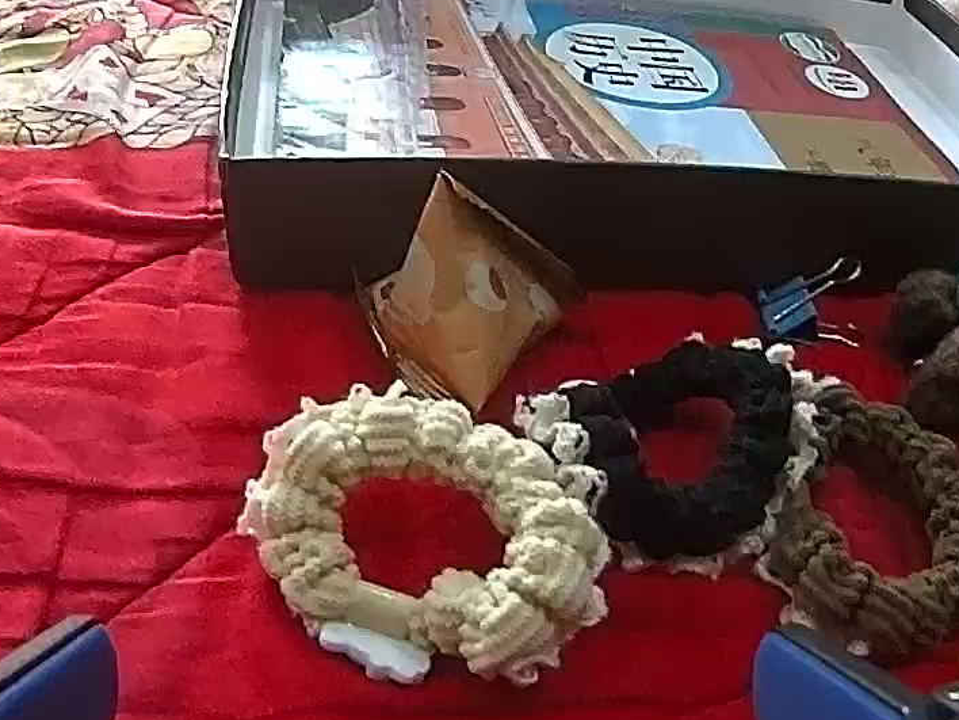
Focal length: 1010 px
If the cream scrunchie near (512, 614) were shoved sideways into the brown scrunchie near (889, 614), which side of the cream scrunchie near (512, 614) would take the hit, right or left, as the camera sees it? -> right
Gust hitting the black scrunchie near (656, 517) on its centre-facing side: would it move right or left in the photo? -> right
Which direction should a lid resting on the cream scrunchie near (512, 614) be shifted in the image to cover the brown scrunchie near (889, 614) instead, right or left? -> right
From the camera's own point of view, is the black scrunchie near (656, 517) toward its left or right? -> right
